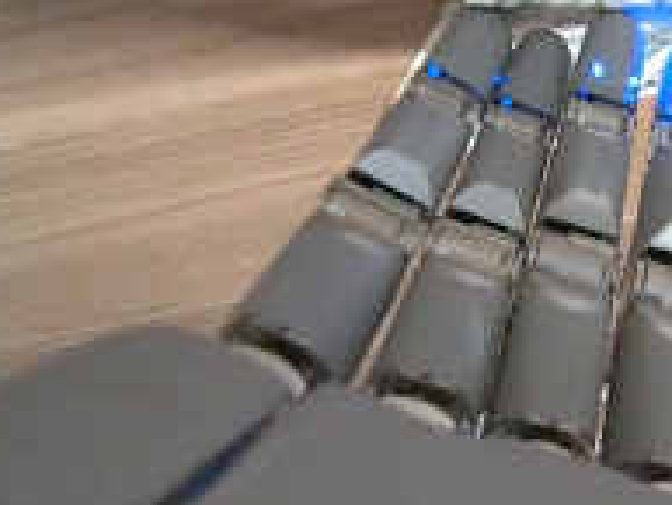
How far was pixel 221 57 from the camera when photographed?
168mm

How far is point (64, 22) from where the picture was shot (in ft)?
0.521

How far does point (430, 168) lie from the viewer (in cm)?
11.4

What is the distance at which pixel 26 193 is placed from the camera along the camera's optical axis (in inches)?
8.62

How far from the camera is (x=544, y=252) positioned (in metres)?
0.108

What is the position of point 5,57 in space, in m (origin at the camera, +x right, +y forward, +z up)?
(-0.053, 0.167, 0.032)

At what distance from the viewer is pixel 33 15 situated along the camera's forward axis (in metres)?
0.157

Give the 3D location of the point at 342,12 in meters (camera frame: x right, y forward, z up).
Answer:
(0.003, 0.156, 0.042)

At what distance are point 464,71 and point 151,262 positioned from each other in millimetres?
157

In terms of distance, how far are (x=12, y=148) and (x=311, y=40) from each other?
0.070 m

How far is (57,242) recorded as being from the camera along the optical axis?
0.246m

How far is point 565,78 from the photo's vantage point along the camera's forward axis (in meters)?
0.135

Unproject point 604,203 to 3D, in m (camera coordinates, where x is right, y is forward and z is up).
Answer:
(0.039, 0.112, 0.007)

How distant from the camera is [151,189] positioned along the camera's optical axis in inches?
8.73
